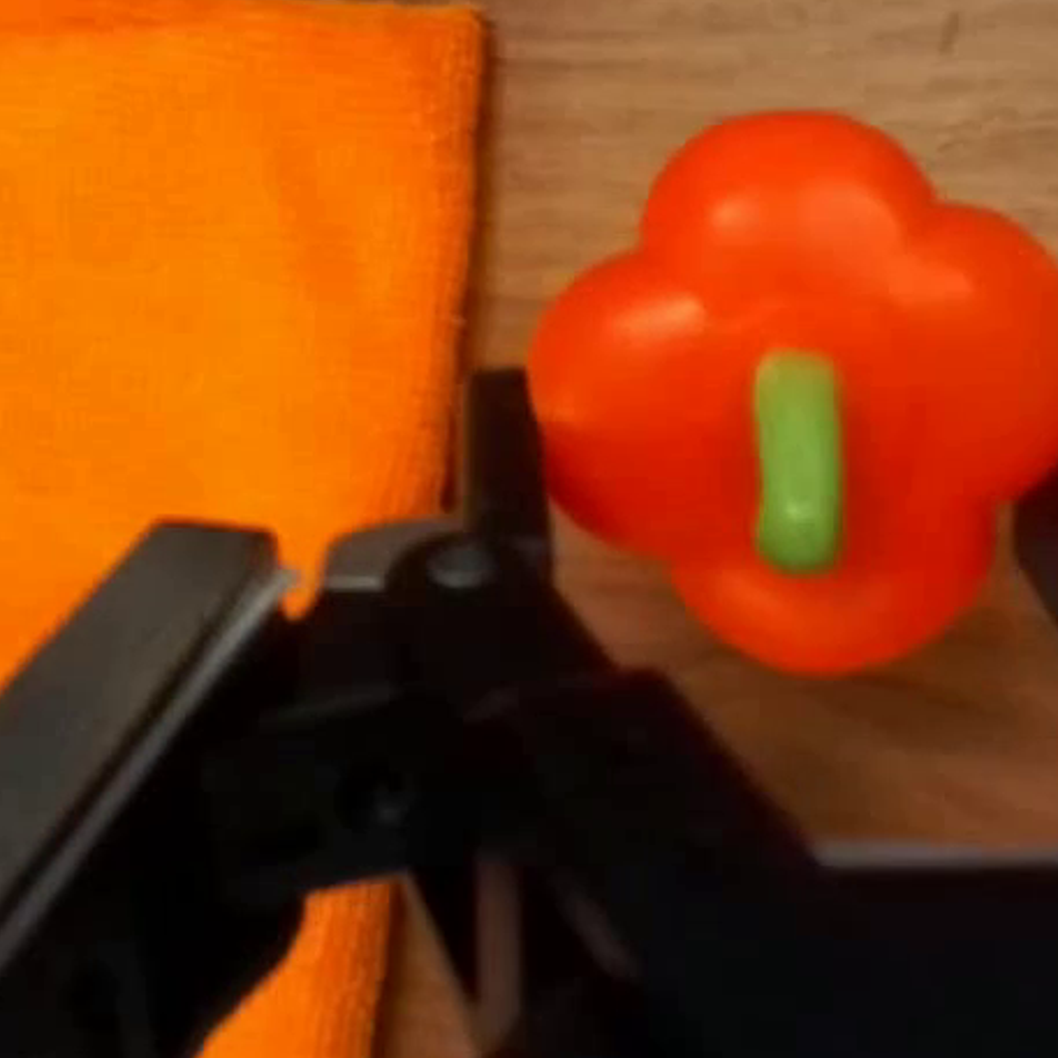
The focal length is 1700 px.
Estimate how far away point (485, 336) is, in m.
0.24
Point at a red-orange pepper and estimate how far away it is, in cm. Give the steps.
Location: (813, 369)
Edges: (670, 570), (957, 203)
Apparent size = √((957 - 670)² + (570 - 203)²) = 466 px
Physical size ≈ 4.1 cm
Distance = focal length × physical size / apparent size = 1700 × 4.1 / 466 = 15.0 cm
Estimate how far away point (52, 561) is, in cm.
24.7
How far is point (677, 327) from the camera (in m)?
0.15
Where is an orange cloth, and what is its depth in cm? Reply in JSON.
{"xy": [1, 276], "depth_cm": 24.8}
